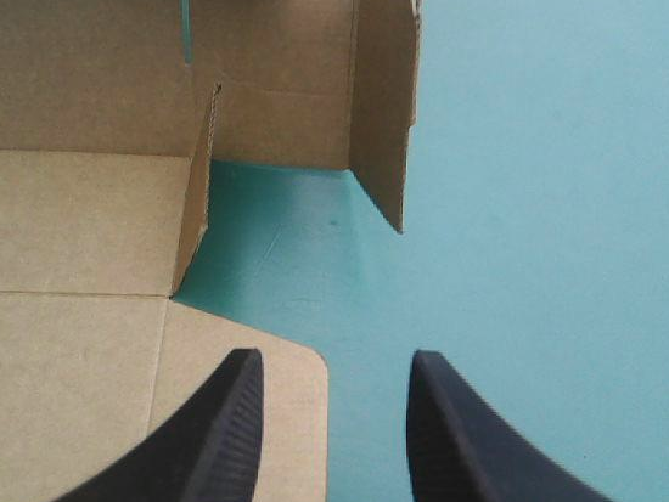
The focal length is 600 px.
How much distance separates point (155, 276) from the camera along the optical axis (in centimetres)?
36.8

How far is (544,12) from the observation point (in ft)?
1.565

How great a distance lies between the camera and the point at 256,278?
37.4 cm

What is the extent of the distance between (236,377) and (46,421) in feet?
0.888

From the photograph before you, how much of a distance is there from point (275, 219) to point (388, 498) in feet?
0.589

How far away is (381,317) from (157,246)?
0.480ft

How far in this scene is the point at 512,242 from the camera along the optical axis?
0.392 meters

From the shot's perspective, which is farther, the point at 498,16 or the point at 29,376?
the point at 498,16

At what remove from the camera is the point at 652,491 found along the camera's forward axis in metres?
0.333

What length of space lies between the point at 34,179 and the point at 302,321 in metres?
0.197

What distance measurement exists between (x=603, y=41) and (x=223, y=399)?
0.473 metres

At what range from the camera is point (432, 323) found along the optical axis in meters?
0.367

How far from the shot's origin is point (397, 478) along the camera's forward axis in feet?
1.084

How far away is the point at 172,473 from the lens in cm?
7.6

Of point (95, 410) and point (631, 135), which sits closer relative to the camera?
point (95, 410)

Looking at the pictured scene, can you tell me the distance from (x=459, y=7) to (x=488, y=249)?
8.30 inches

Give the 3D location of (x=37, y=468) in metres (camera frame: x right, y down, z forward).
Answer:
(-0.154, 0.113, 0.316)

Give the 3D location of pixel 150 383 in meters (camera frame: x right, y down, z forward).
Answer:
(-0.103, 0.074, 0.340)

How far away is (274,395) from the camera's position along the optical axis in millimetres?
344

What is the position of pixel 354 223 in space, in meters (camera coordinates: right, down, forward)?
(0.013, -0.018, 0.394)

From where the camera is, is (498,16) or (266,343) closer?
(266,343)
